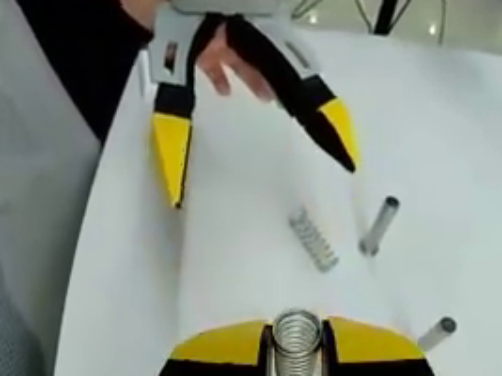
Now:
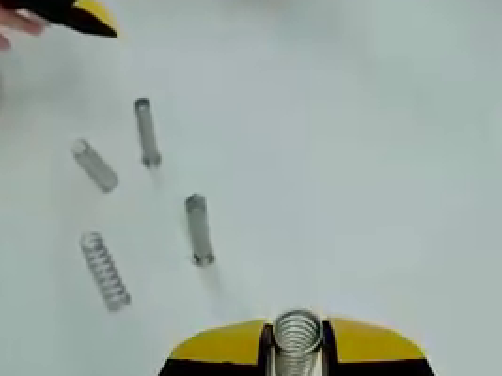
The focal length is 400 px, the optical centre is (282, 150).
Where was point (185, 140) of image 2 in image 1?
[397, 233]
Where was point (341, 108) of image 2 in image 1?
out of view
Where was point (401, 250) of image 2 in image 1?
out of view
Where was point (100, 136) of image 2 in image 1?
[313, 205]
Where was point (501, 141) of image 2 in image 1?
out of view
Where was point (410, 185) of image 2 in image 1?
out of view
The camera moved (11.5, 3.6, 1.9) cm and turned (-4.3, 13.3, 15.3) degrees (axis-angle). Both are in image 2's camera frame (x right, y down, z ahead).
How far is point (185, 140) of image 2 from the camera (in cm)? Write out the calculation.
Same point in image 1: (397, 233)
Lens distortion: too large to triangulate
Estimated depth ≈ 32.9 cm
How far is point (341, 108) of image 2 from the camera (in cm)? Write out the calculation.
Same point in image 1: out of view, so can't triangulate
Estimated depth ≈ 38.3 cm
